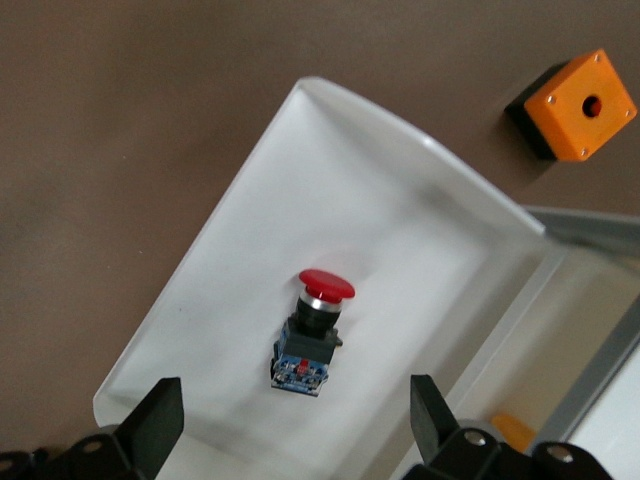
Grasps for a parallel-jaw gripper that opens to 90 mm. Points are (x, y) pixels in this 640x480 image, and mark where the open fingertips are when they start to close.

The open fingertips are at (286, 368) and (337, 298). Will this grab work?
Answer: No

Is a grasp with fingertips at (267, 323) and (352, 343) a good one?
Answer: Yes

